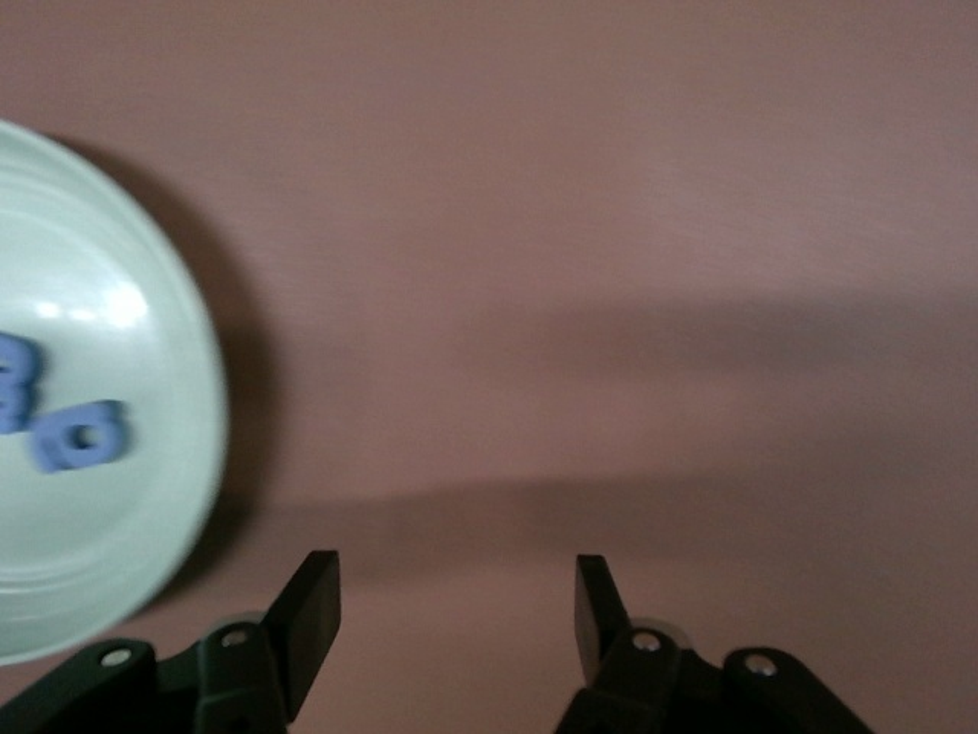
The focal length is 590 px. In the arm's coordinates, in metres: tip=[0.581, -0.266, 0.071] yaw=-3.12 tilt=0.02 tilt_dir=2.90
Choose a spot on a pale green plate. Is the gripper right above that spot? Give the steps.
Pale green plate: pixel (97, 286)
Spot straight below the gripper: (464, 509)
Error right in the image: about -0.138 m
Error up in the image: about 0.092 m
Image right, in the arm's axes = (cos(yaw), sin(yaw)) = (cos(-3.12), sin(-3.12)) = (-1.000, -0.022)
Image up, in the arm's axes = (-sin(yaw), cos(yaw)) = (0.022, -1.000)
Move = error right * image right + error up * image up = -0.138 * (-1.000, -0.022) + 0.092 * (0.022, -1.000) = (0.140, -0.089) m
New position = tip + move = (0.581, -0.266) + (0.140, -0.089) = (0.721, -0.355) m
Length of the move = sqrt(0.140^2 + (-0.089)^2) = 0.166 m
Lined up (within 0.02 m)? 0.166 >= 0.02, so no
